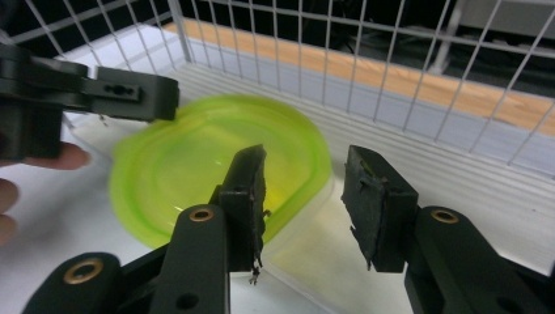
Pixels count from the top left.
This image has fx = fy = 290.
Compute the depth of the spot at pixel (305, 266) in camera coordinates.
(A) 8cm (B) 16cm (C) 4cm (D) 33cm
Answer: B
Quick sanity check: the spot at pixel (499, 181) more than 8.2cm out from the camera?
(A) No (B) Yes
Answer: B
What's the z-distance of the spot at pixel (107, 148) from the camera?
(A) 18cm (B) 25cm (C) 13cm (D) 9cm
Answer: B
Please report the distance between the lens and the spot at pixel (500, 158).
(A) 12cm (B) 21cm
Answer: B
